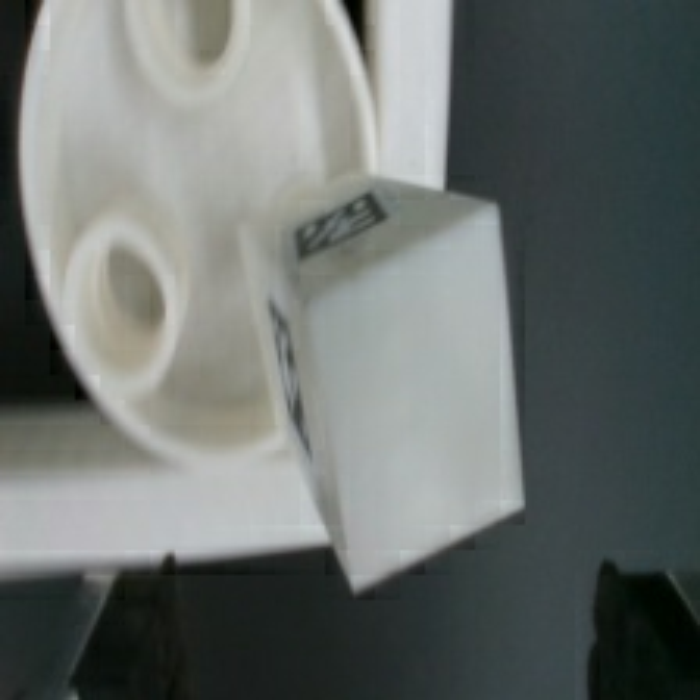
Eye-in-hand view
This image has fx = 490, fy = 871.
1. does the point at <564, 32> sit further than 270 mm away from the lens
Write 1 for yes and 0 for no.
0
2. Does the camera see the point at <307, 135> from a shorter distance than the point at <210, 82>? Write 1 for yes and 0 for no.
0
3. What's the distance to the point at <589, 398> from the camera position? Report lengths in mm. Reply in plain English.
From the viewpoint of this photo, the point at <589, 398> is 215 mm away.
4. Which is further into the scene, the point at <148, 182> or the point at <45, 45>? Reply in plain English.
Given the point at <148, 182> and the point at <45, 45>, the farther one from the lens is the point at <148, 182>.
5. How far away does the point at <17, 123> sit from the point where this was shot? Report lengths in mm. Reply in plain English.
The camera is separated from the point at <17, 123> by 159 mm.
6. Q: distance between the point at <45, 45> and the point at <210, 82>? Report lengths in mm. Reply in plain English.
distance from the point at <45, 45> to the point at <210, 82> is roughly 43 mm
